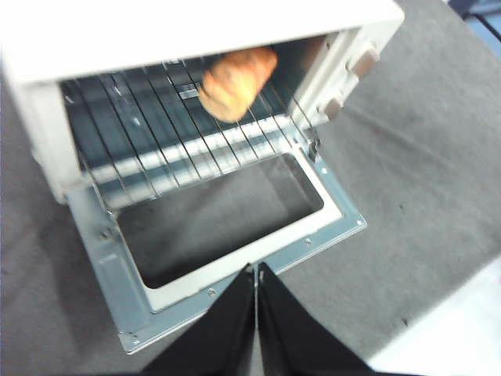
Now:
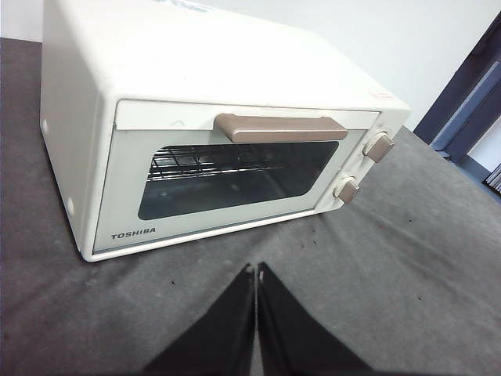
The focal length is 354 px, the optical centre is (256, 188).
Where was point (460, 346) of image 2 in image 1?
[432, 251]
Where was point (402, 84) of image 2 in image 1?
out of view
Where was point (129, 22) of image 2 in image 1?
out of view
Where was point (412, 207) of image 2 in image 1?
[419, 104]
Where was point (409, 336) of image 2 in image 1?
[380, 245]
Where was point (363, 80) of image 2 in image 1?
out of view
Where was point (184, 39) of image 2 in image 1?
out of view
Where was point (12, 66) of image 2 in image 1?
out of view
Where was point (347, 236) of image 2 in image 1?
[336, 147]
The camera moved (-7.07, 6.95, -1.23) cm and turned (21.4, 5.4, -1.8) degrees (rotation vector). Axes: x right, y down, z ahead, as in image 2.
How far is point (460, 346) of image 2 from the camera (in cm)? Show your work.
Match in image 1: (432, 251)
Lens distortion: small
Without the rotation = (432, 251) rotated by (-21.4, -5.4, 1.8) degrees = (410, 404)
Shift in y = 404 − 346 = 58 px
Pixels from centre = 404 − 188 = 216 px
Depth = (focal length × move down − pixels from centre × move ahead) / shift = (354 × 6.95 − 216 × (-1.23)) / 58 = (2460.3 − (-265.68)) / 58 = 2725.98 / 58 = 47.0 cm
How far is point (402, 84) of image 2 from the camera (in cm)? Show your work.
Match in image 1: out of view, so can't triangulate
Depth by eye ≈ 136.4 cm
